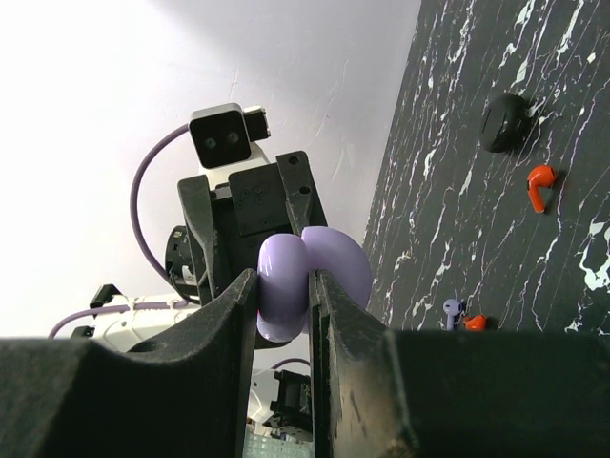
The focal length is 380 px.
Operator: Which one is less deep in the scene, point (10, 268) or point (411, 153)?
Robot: That would be point (411, 153).
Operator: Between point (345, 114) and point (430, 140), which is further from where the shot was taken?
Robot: It's point (345, 114).
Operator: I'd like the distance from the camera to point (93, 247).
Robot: Close to 80.9 cm.
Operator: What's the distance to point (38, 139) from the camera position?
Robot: Depth: 74.5 cm.
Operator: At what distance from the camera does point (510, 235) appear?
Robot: It's roughly 29.6 cm from the lens.
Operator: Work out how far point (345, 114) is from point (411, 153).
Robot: About 22.0 cm apart.
